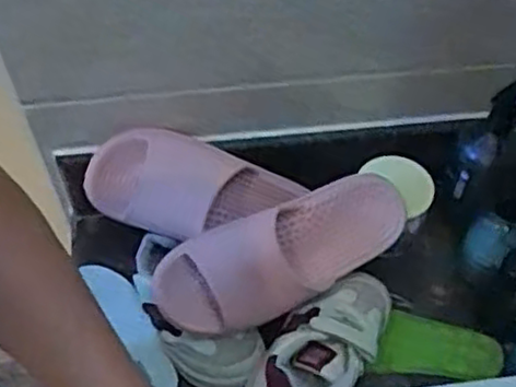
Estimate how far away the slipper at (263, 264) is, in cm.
70.1
